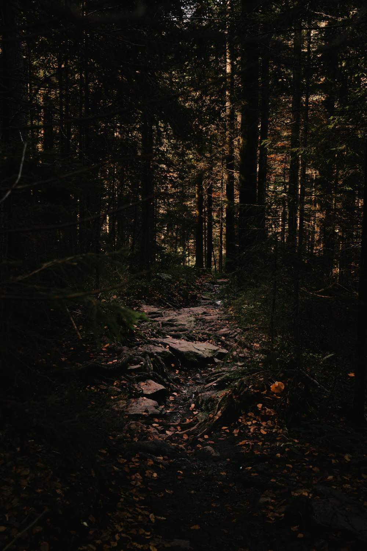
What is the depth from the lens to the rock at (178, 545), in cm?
348.8
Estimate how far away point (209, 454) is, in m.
5.500
